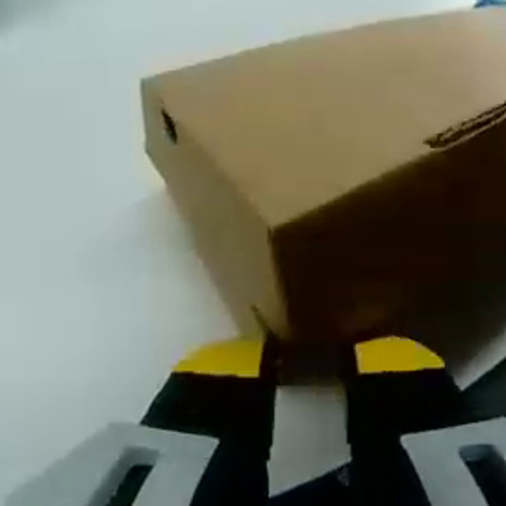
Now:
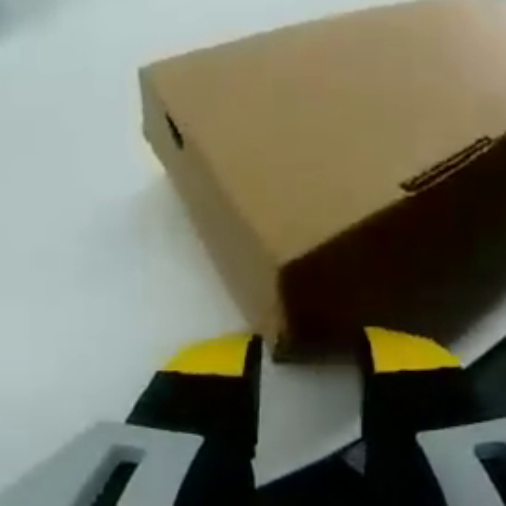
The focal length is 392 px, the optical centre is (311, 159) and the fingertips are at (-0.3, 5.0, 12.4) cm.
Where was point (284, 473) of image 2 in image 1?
[287, 488]
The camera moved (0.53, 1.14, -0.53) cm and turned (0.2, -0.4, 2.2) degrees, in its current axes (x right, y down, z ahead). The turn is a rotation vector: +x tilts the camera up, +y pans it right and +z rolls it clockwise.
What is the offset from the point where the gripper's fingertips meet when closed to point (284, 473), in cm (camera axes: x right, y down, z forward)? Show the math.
Same point in image 1: (287, 488)
Lens distortion: too large to triangulate
Estimated depth ~ 15.3 cm
Right of the camera ~ -1.4 cm
Down from the camera ~ 16.1 cm
Offset = (right, down, depth) - fingertips = (-1.4, 16.1, 15.3) - (-0.3, 5.0, 12.4) = (-1.1, 11.1, 2.9) cm
Between the fingers? no
